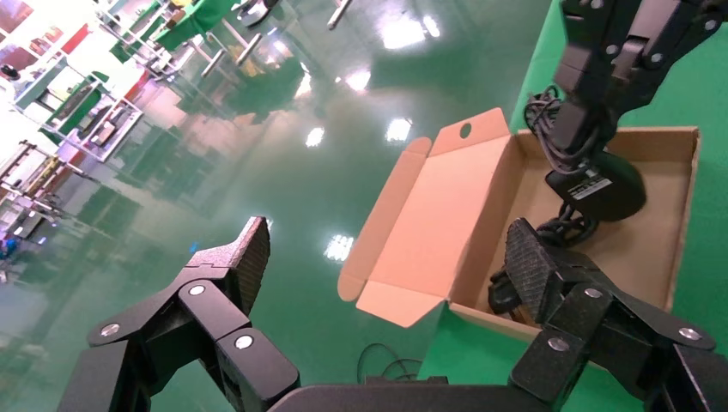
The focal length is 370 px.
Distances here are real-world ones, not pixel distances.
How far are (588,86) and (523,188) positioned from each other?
8.43 inches

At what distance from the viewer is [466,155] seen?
566 millimetres

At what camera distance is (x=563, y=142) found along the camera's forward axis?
1.094ft

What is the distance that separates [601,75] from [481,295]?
0.28m

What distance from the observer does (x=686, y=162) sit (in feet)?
1.27

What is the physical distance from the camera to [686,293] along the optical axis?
33.3cm

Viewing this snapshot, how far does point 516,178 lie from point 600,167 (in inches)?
6.27

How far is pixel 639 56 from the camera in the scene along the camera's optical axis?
27.5 cm

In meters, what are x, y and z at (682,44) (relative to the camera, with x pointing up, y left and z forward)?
(0.120, -0.230, 0.268)

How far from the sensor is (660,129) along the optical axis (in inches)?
14.84

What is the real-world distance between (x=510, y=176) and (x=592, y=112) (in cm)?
18.8

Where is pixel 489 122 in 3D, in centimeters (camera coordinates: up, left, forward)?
(13.3, -18.8, 56.0)

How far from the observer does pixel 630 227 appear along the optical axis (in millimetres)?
384

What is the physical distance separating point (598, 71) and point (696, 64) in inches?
11.01

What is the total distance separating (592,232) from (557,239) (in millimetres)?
35

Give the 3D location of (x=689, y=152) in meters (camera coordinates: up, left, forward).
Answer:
(0.059, -0.331, 0.376)

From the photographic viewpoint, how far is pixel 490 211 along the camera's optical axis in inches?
18.64

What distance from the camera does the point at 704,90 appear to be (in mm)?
425
